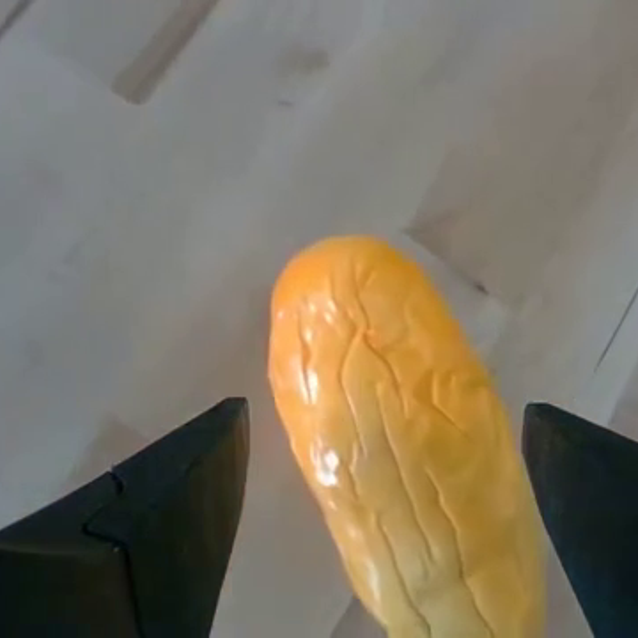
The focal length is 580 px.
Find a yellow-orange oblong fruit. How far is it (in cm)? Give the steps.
Position in the image: (389, 404)
Endpoints: (312, 491), (503, 406)
Size in pixels = √((503 - 312)² + (491 - 406)²) = 209 px
Actual size ≈ 4.7 cm
Distance = focal length × actual size / size in pixels = 580 × 4.7 / 209 = 13.0 cm
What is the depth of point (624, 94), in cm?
20.0
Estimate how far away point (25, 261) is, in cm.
16.1
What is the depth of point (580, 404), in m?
0.18
